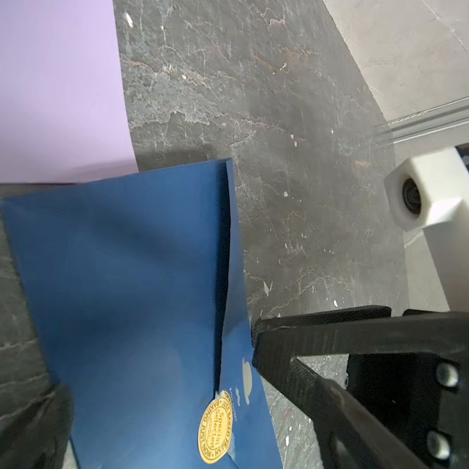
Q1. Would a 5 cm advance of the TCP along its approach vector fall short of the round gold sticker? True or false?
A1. False.

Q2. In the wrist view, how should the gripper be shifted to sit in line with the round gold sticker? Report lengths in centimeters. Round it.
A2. Right 1 cm, down 5 cm.

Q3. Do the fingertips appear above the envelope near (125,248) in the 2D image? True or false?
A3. False.

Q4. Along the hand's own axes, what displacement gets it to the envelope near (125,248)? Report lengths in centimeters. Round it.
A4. Left 3 cm, up 3 cm, forward 4 cm.

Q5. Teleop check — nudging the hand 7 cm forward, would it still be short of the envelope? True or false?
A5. False.

